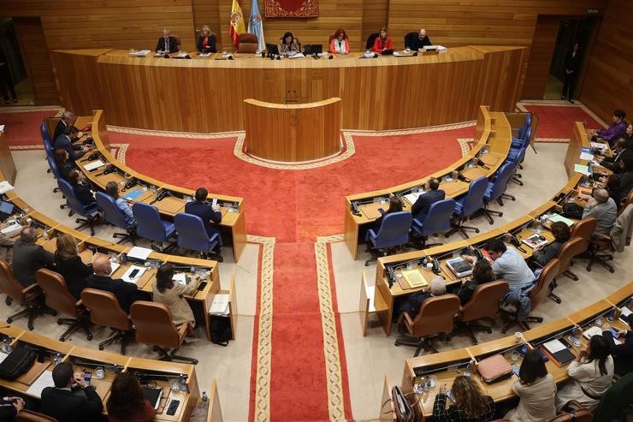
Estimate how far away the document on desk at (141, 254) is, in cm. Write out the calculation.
Edges: (127, 252), (149, 256)
Actual size: about 28.7 cm
Apparent size = sqrt((149 - 127)^2 + (256 - 252)^2) = 22 px
Focal length: about 510 px
Depth = focal length * actual size / apparent size = 510 * 28.7 / 22 = 665.3 cm
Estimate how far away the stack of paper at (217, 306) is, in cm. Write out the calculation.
Edges: (219, 293), (219, 316)
Actual size: about 27.0 cm
Apparent size = 316 - 293 = 23 px
Depth = focal length * actual size / apparent size = 510 * 27.0 / 23 = 598.7 cm
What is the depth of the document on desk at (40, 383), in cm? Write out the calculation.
Edges: (51, 371), (28, 394)
Actual size: about 30.9 cm
Apparent size = sqrt((51 - 28)^2 + (394 - 371)^2) = 33 px
Depth = focal length * actual size / apparent size = 510 * 30.9 / 33 = 477.5 cm
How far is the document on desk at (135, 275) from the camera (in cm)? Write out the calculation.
Edges: (120, 277), (146, 267)
Actual size: about 33.7 cm
Apparent size = sqrt((146 - 120)^2 + (277 - 267)^2) = 28 px
Depth = focal length * actual size / apparent size = 510 * 33.7 / 28 = 613.8 cm
